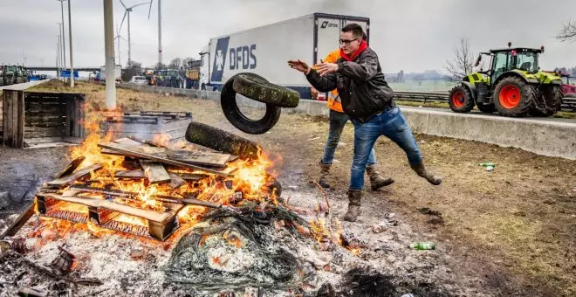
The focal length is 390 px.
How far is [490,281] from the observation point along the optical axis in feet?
11.8

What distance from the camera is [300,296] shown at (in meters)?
3.19

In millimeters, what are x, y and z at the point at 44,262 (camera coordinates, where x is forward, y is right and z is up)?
(3508, -2166, -1011)

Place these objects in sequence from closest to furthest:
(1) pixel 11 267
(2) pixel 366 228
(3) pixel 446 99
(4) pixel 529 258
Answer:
(1) pixel 11 267 < (4) pixel 529 258 < (2) pixel 366 228 < (3) pixel 446 99

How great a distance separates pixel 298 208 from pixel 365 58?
6.97 feet

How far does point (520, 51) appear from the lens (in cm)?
1232

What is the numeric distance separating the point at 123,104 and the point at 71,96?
958 centimetres

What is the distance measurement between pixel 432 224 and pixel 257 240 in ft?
7.89

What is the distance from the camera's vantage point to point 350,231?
4605 millimetres

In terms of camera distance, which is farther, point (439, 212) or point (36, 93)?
point (36, 93)

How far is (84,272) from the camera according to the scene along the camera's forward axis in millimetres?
3398

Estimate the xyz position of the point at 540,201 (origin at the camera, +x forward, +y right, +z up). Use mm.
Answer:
(5785, 3701, -773)

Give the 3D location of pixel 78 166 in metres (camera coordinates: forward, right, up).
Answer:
(5.07, -2.69, -0.23)

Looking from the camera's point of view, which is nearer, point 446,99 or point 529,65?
point 529,65

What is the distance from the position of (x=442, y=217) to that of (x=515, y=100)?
26.7 feet

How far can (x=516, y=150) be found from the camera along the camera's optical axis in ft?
27.8

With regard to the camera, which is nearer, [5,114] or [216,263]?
[216,263]

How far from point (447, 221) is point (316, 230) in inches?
73.4

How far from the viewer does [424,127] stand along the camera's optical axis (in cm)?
1086

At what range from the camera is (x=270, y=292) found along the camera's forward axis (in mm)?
3225

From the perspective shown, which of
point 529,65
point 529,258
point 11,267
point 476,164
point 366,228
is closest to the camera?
point 11,267

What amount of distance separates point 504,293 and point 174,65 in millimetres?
72411

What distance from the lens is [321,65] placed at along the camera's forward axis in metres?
4.41
